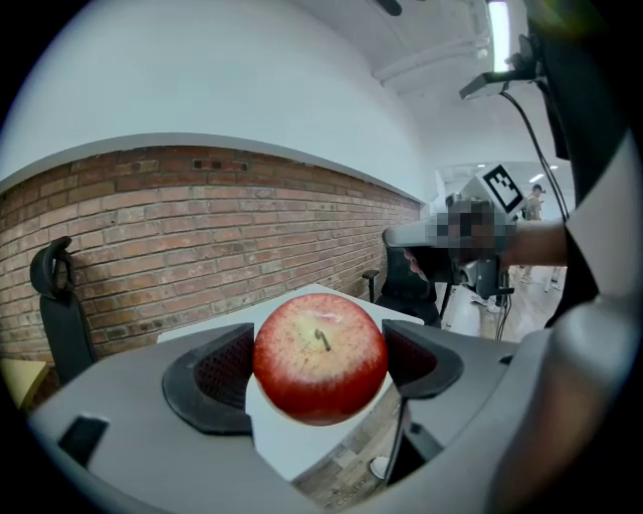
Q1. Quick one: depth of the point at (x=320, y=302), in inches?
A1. 3.8 in

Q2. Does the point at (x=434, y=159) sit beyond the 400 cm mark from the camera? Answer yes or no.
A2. no

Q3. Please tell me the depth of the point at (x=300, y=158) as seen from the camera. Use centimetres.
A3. 64.6 cm

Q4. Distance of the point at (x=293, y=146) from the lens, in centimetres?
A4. 54.4 cm

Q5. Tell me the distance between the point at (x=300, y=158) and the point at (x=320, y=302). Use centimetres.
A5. 74.7 cm

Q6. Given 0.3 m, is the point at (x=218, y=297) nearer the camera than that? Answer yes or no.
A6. no

